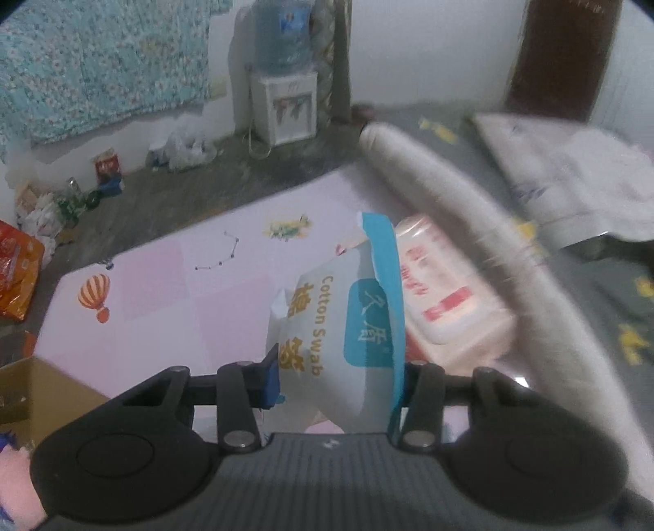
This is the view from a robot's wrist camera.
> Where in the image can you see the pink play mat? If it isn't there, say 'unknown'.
<171, 286>
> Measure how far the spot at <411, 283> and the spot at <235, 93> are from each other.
153.8 centimeters.
